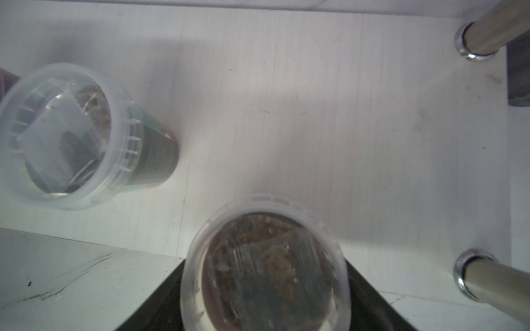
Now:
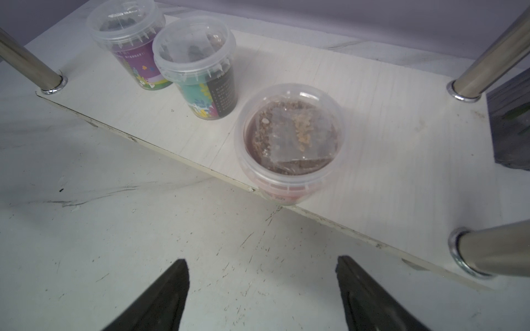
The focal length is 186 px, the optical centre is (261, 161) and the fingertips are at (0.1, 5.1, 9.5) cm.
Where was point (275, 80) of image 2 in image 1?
[220, 95]
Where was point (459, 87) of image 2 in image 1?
[474, 43]
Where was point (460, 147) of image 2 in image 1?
[469, 140]
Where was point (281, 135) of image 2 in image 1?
[250, 295]
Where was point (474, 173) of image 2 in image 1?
[485, 173]
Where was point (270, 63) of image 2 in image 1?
[205, 61]
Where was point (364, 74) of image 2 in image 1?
[342, 46]
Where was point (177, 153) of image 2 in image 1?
[130, 247]
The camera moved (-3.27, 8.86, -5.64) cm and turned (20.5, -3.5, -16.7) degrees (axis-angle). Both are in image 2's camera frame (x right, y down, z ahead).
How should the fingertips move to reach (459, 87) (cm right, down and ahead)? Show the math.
Match in image 1: (474, 43)
Lens distortion: small
With the camera's turn undone = (474, 43) rotated by (-20.5, 3.5, 16.7) degrees = (495, 178)
Disparity in y = 178 - 87 = 91 px
Pixels from centre = 178 - 161 = 17 px
Depth = (focal length * move down - pixels from centre * move ahead) / disparity = (186 * 8.86 - 17 * (-5.64)) / 91 = (1647.96 - (-95.88)) / 91 = 1743.84 / 91 = 19.2 cm
Right of the camera ~ 20.5 cm
Down from the camera ~ -7.1 cm
Offset = (right, down, depth) - fingertips = (20.5, -7.1, 19.2) - (0.1, 5.1, 9.5) = (20.4, -12.2, 9.7) cm
Would closing now pinch that exact spot? no
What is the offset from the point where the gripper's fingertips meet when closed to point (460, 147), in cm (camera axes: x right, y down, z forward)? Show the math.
Match in image 1: (469, 140)
Lens distortion: small
With the camera's turn undone = (469, 140) rotated by (-20.5, 3.5, 16.7) degrees = (504, 282)
Disparity in y = 282 - 147 = 135 px
Pixels from centre = 282 - 161 = 121 px
Depth = (focal length * move down - pixels from centre * move ahead) / disparity = (186 * 8.86 - 121 * (-5.64)) / 135 = (1647.96 - (-682.44)) / 135 = 2330.4 / 135 = 17.3 cm
Right of the camera = (x - centre x) * depth / focal length = (460 - 261) * 17.3 / 186 = 18.5 cm
Down from the camera = (y - centre y) * depth / focal length = (147 - 161) * 17.3 / 186 = -1.3 cm
Offset = (right, down, depth) - fingertips = (18.5, -1.3, 17.3) - (0.1, 5.1, 9.5) = (18.4, -6.4, 7.8) cm
Would closing now pinch that exact spot? no
